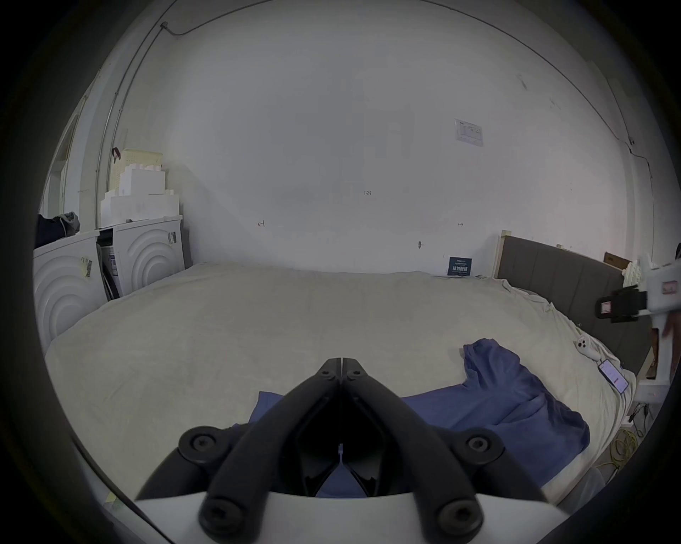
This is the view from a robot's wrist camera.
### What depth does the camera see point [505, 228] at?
About 42.8 inches from the camera.

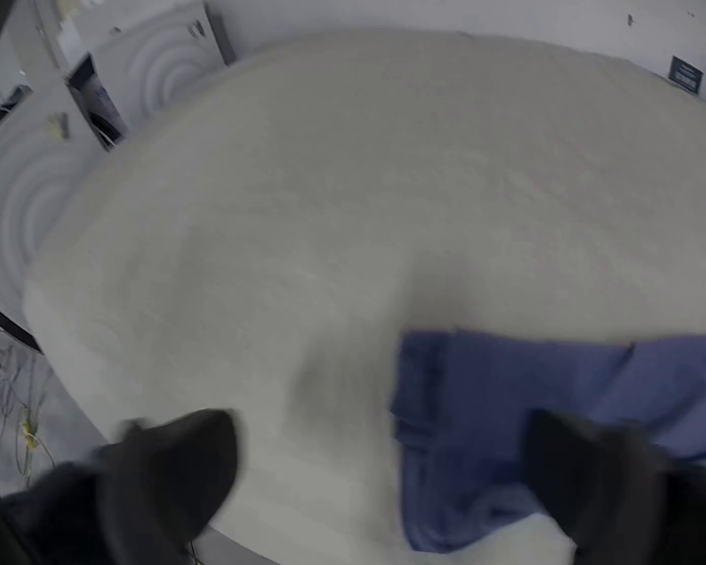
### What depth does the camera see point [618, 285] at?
About 6.0 inches from the camera.

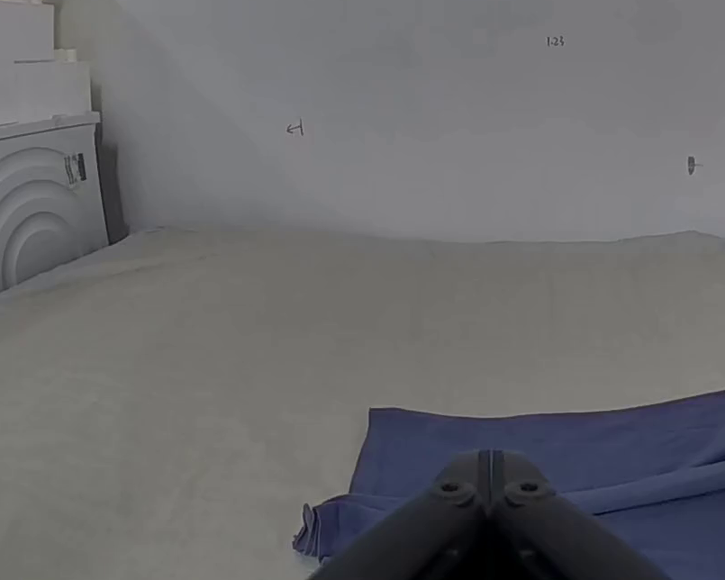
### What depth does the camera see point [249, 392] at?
About 22.9 inches from the camera.

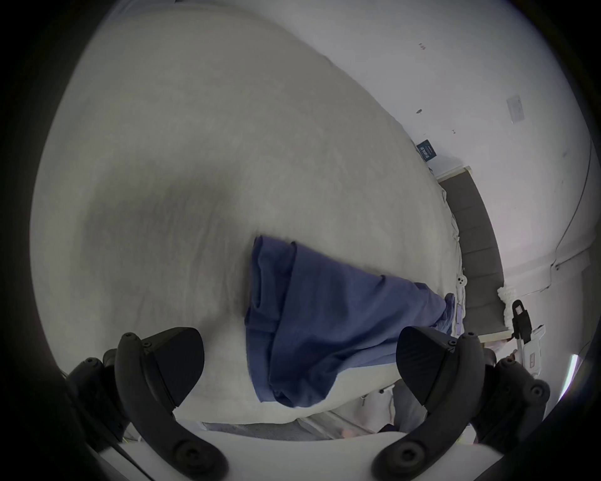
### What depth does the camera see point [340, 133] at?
About 9.6 inches from the camera.

